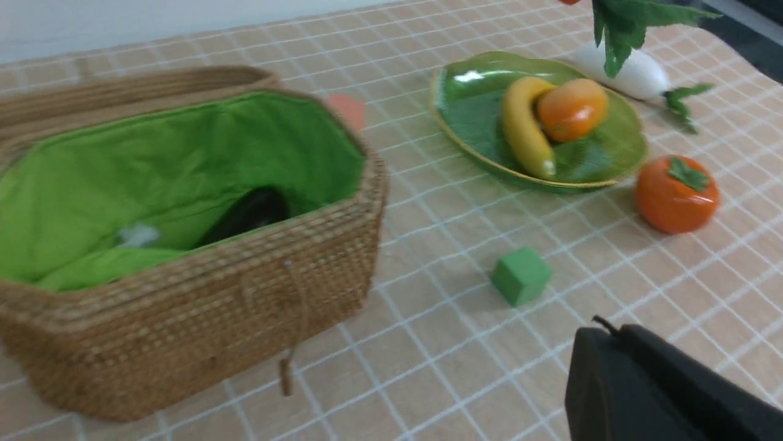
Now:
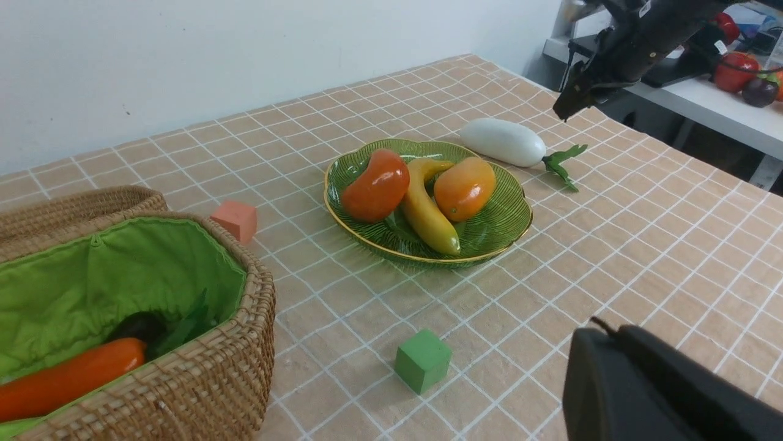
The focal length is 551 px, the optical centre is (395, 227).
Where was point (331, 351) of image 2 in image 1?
[428, 252]
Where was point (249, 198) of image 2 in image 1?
[355, 95]
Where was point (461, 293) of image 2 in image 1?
[564, 219]
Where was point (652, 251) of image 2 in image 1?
[773, 208]
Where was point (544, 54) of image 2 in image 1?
out of view
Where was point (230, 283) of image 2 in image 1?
[345, 168]
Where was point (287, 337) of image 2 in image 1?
[388, 231]
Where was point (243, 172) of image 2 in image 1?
[349, 69]
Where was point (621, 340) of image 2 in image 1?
on the gripper
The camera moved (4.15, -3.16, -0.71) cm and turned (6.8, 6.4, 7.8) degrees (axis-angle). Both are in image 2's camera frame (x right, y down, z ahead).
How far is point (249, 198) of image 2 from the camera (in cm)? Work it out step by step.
In image 1: (355, 95)
Lens distortion: small
Corrected for the turn = (355, 95) rotated by (-6.8, -6.4, -7.8) degrees = (281, 172)
Parallax in x = 281 − 249 = 32 px
Pixels from centre = 281 − 395 = -114 px
Depth = (focal length × move right − pixels from centre × move ahead) ÷ parallax = (551 × 4.15 − (-114) × (-0.71)) ÷ 32 = (2286.65 − 80.94) ÷ 32 = 2205.71 ÷ 32 = 68.9 cm
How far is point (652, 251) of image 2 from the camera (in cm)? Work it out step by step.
In image 1: (773, 208)
Lens distortion: small
Corrected for the turn = (773, 208) rotated by (-6.8, -6.4, -7.8) degrees = (687, 229)
Parallax in x = 687 − 652 = 35 px
Pixels from centre = 687 − 395 = 292 px
Depth = (focal length × move right − pixels from centre × move ahead) ÷ parallax = (551 × 4.15 − 292 × (-0.71)) ÷ 35 = (2286.65 − (-207.32)) ÷ 35 = 2493.97 ÷ 35 = 71.3 cm
